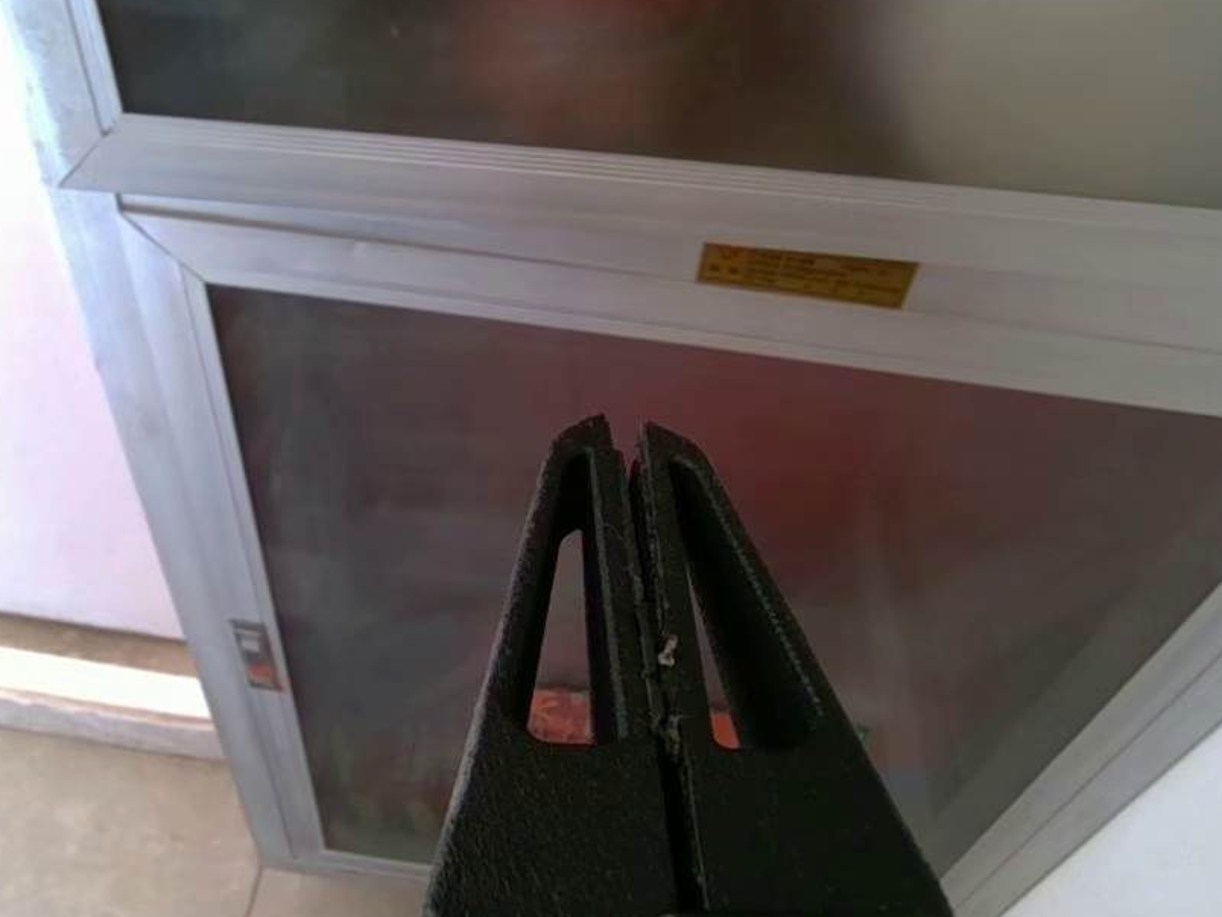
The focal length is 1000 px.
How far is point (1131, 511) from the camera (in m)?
0.490
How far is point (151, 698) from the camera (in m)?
1.153
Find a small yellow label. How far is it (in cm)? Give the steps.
Pixel: (857, 280)
Edges: (700, 264), (909, 285)
Size in pixels = sqrt((909 - 700)^2 + (285 - 264)^2) = 210 px
Actual size: about 8.7 cm
Depth = focal length * actual size / size in pixels = 1000 * 8.7 / 210 = 41.4 cm
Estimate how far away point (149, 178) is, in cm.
43.2
